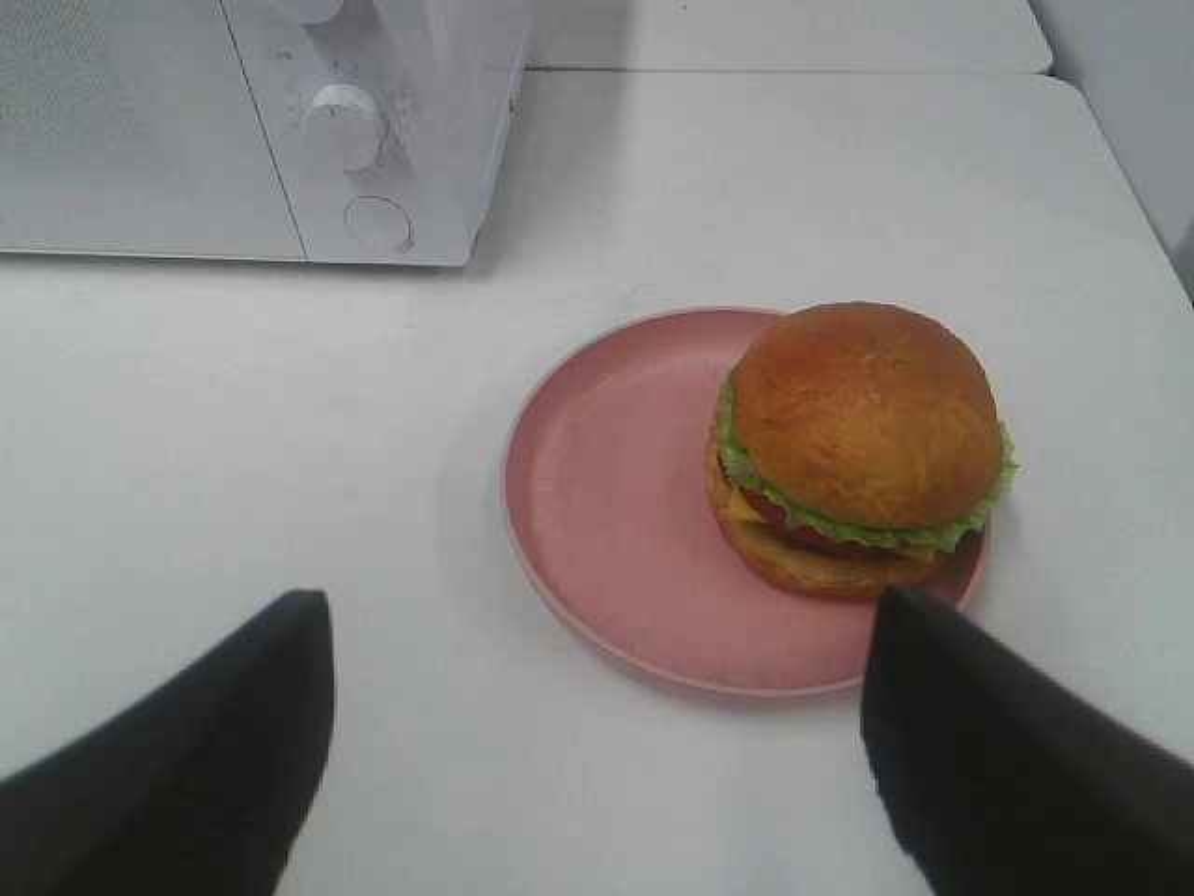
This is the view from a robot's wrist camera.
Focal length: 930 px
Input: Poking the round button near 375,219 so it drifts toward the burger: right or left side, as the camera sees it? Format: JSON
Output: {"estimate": "left"}
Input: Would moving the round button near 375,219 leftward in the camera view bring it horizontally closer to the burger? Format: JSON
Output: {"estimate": "no"}
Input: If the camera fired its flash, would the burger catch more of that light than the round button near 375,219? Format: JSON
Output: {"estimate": "yes"}
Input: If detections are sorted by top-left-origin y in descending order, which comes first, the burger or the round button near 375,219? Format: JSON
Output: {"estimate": "the burger"}
